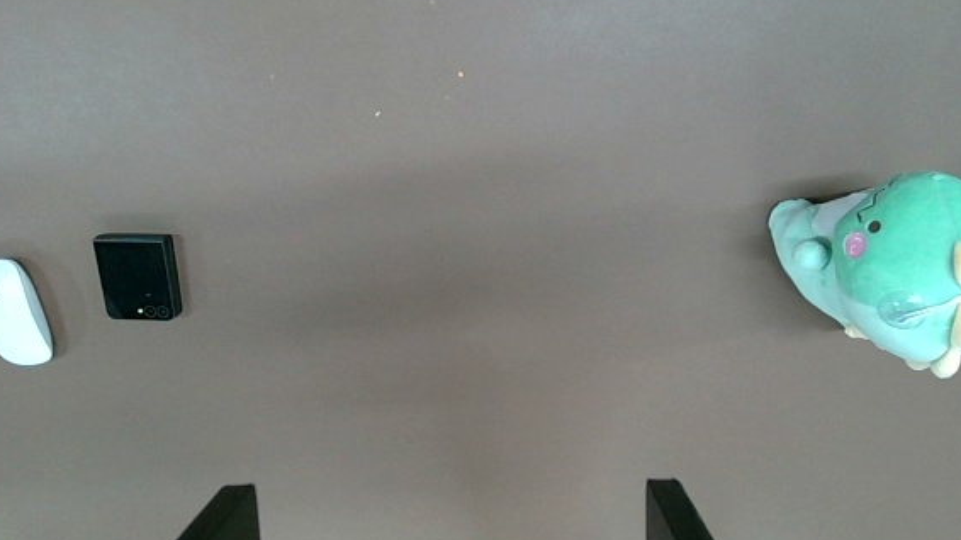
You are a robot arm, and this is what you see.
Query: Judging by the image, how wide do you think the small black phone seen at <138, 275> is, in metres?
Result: 0.076
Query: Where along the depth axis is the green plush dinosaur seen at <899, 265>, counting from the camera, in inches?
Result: 15.8
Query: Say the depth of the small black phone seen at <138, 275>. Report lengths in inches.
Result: 24.7
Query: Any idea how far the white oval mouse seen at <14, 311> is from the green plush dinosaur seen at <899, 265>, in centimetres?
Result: 77.5
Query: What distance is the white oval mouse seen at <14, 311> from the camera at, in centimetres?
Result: 65.3
